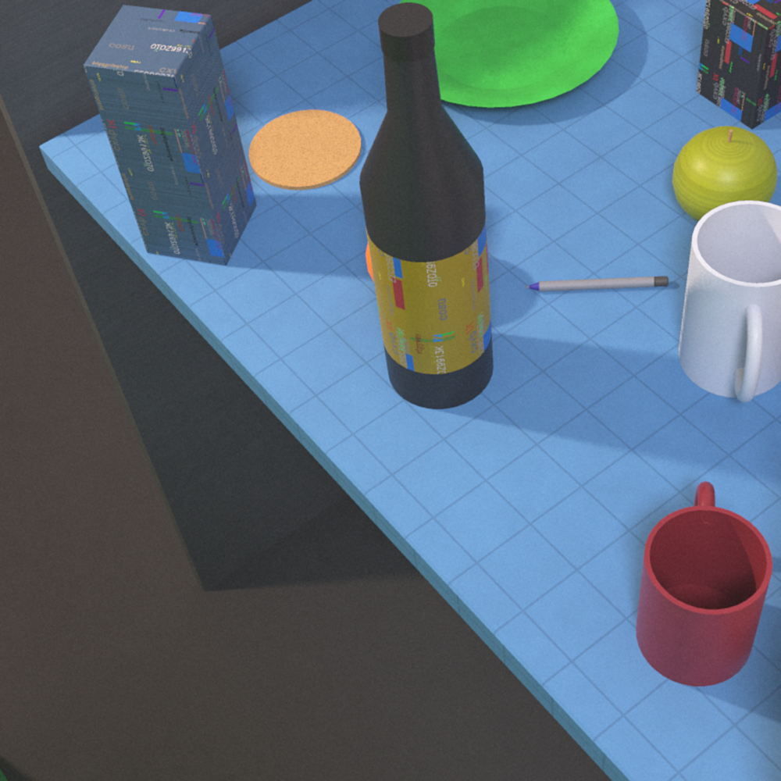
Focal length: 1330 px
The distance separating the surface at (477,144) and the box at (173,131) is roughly 27.7 centimetres.
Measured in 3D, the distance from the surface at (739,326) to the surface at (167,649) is 108.1 centimetres.
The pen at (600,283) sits 98.1 centimetres from the camera.
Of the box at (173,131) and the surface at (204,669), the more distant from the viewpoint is the surface at (204,669).
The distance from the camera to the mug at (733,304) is 84.4 centimetres.
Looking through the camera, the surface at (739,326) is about 85.8 centimetres away.
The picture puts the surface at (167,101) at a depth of 91.1 centimetres.
